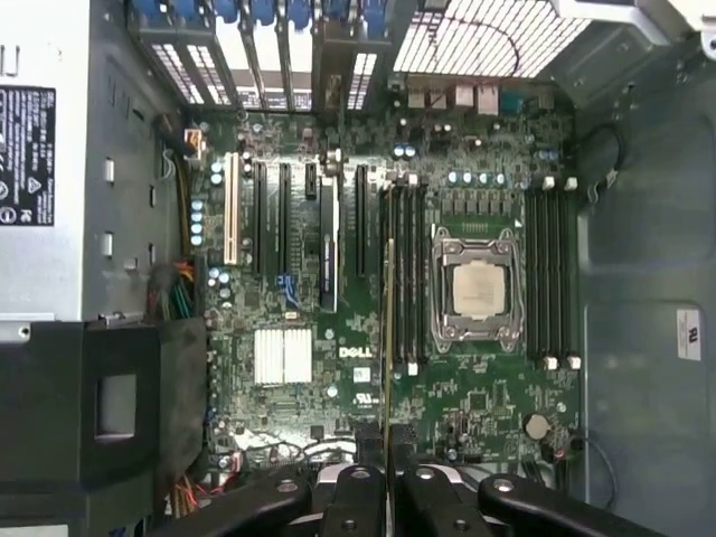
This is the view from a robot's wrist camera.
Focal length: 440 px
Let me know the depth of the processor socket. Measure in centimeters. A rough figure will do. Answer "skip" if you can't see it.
Around 36 centimeters.
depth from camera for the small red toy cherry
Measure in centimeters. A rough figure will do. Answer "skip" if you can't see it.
skip
